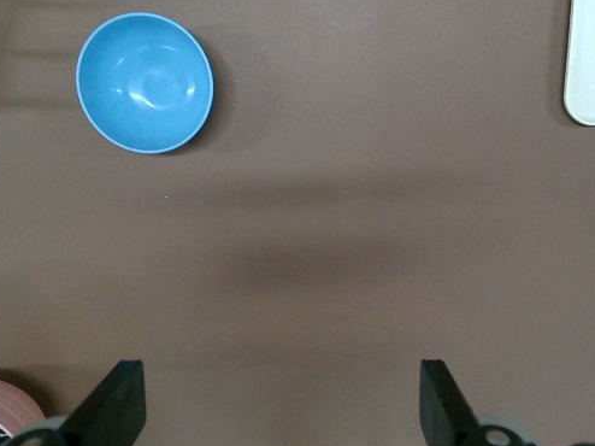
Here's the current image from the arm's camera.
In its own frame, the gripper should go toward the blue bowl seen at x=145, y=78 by seventeen centimetres to the left and fifteen centimetres up.
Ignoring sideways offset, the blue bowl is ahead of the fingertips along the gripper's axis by thirty-four centimetres.
